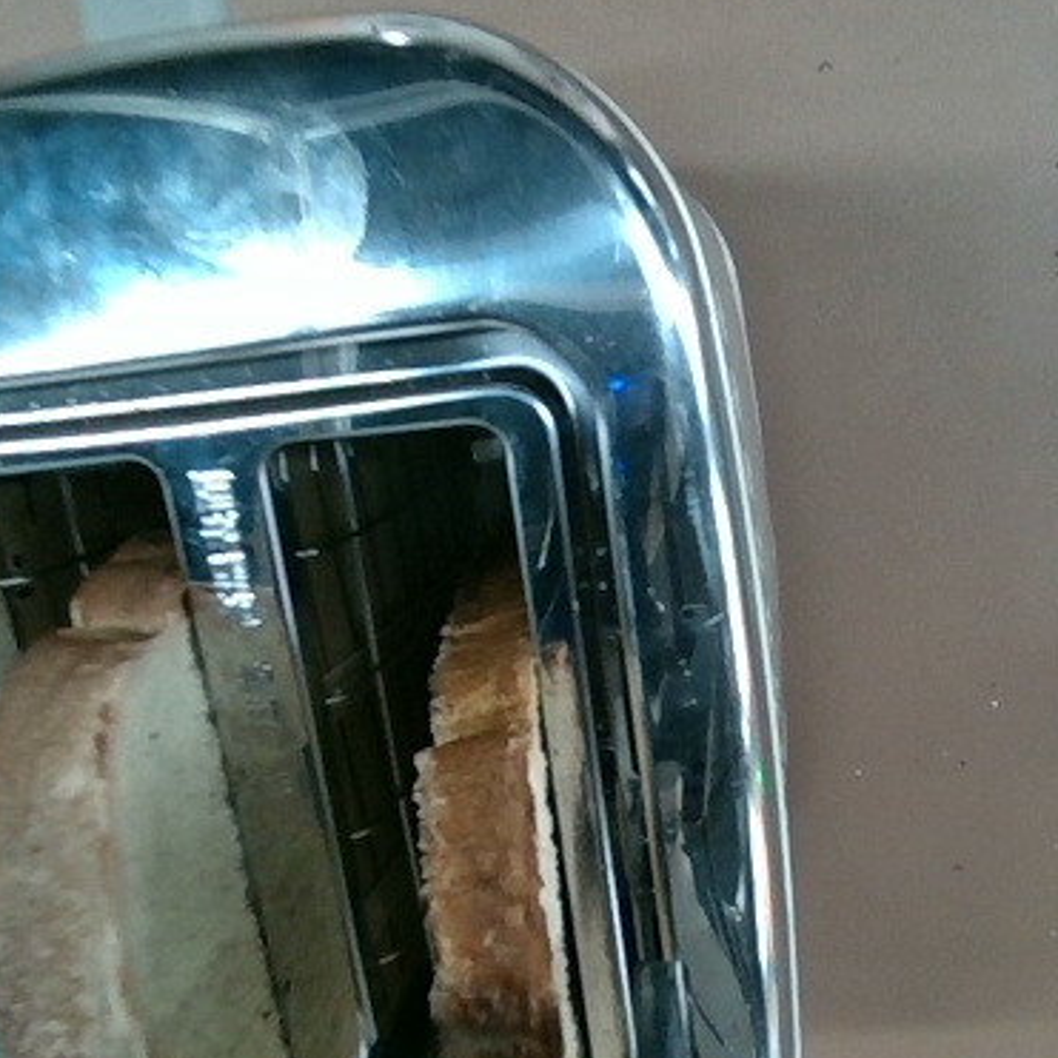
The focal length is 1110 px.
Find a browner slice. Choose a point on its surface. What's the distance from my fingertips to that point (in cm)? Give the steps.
Where the fingertips would meet: pixel (546, 1028), depth ≈ 16.4 cm
Browner slice: pixel (506, 856), depth ≈ 13.5 cm
Forward = object depth − fingertip depth = 13.5 − 16.4 = -2.9 cm
Right of the fingertips ≈ -0.3 cm
Down from the fingertips ≈ -3.2 cm
Distance = √(forward² + right² + down²) = √((-2.9)² + (-0.3)² + (-3.2)²) = 4.3 cm
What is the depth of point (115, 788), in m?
0.139
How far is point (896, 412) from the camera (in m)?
0.323
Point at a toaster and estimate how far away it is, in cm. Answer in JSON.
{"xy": [665, 343], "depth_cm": 14.9}
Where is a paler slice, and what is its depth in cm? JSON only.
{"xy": [92, 856], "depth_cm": 13.5}
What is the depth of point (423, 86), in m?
0.141
